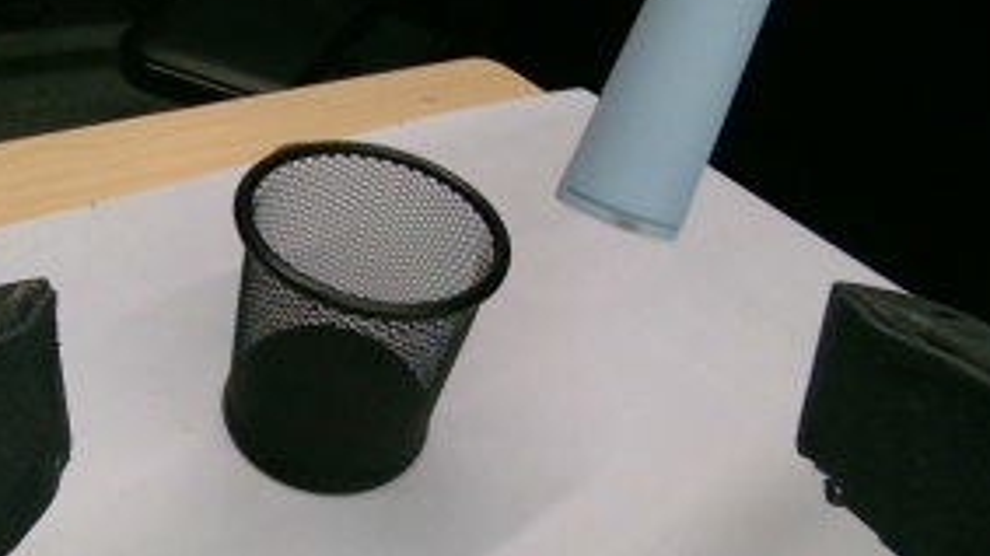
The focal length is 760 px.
**Need the cup's length.
(A) 5 inches (B) 2 inches**
(A)

**5 inches: is the cup wider than that?
(A) Yes (B) No**
(B)

**Determine the distance from the cup at (362, 316) to the dark chair at (239, 36).
(A) 36 inches (B) 68 inches**
(A)

